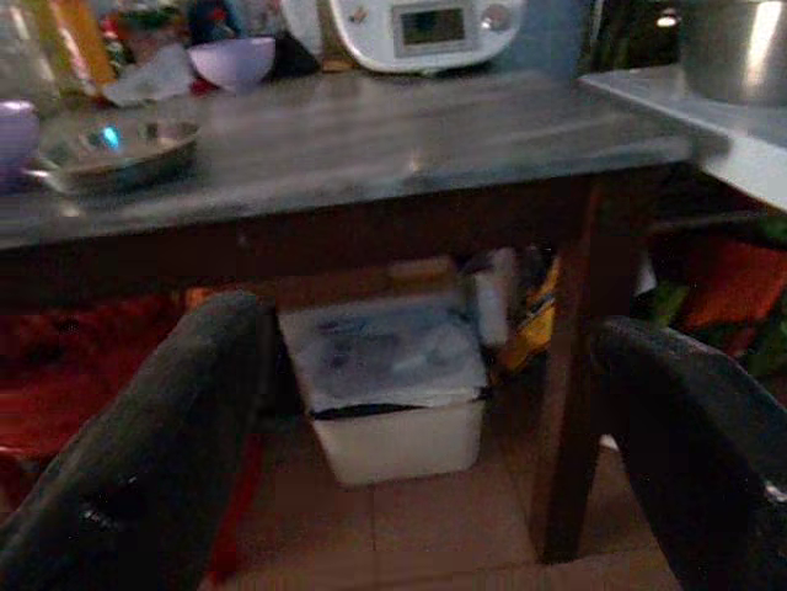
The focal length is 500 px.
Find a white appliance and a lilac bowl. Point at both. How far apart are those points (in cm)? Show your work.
White appliance: at (391, 36), depth ≈ 72.4 cm
Lilac bowl: at (234, 64), depth ≈ 78.5 cm
Difference in the image plane ≈ 24.9 cm
Depth difference = 78.5 - 72.4 = 6.1 cm
Total distance = √(difference in the image plane² + depth difference²) = √(24.9² + 6.1²) = 25.6 cm
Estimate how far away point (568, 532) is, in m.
0.808
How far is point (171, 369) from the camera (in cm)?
7.0
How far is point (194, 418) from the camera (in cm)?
6.7
